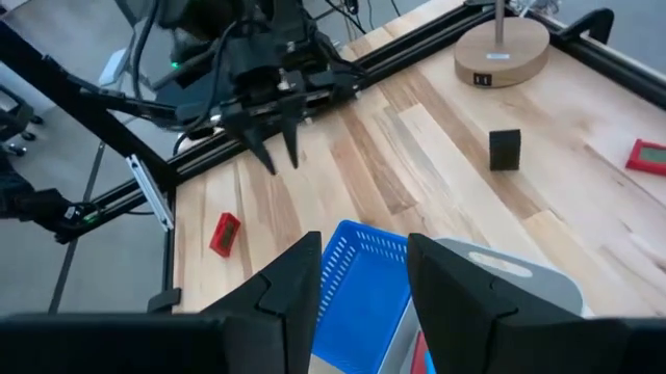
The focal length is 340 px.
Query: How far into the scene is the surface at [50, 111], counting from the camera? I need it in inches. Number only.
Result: 150.1
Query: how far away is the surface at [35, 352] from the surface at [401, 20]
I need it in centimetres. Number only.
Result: 82.9
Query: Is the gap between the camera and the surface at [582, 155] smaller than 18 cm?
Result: no
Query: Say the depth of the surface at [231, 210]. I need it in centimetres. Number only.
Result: 59.7
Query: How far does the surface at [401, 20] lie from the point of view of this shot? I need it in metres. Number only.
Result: 0.743
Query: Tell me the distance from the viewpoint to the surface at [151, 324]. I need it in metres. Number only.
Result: 0.035
